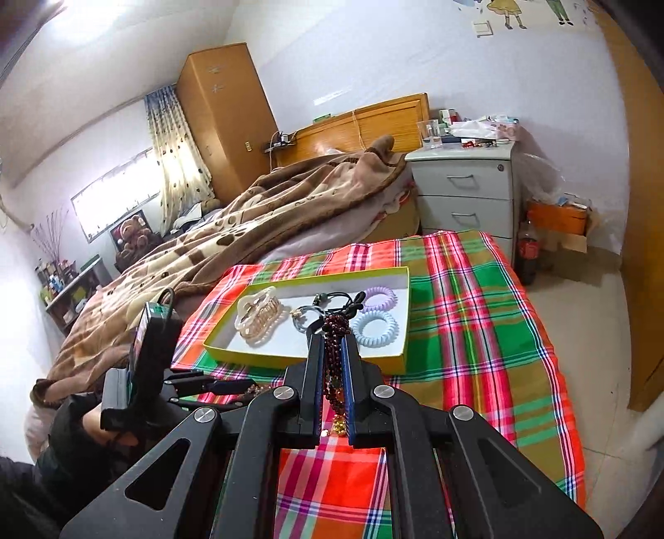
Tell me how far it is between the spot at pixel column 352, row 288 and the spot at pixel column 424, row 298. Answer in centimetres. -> 10.8
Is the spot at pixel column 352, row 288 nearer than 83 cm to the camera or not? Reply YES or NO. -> YES
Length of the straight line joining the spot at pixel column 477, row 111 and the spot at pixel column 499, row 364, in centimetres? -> 125.7
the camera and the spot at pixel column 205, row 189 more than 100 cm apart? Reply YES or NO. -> YES
